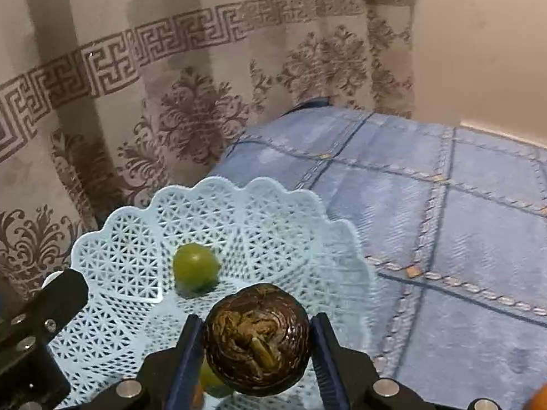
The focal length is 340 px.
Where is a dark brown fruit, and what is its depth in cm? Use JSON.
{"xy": [258, 329], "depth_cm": 10.6}
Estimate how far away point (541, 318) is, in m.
0.182
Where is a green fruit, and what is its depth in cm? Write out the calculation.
Location: (196, 266)
Endpoints: (192, 243), (199, 294)
Span in pixels = sqrt((199 - 192)**2 + (294 - 243)**2) = 51 px
Physical span ~ 3.8 cm
Distance from the camera = focal length * physical span / span in pixels = 340 * 3.8 / 51 = 25.3 cm
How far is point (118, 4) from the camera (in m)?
0.224
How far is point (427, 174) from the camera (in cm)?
32.0
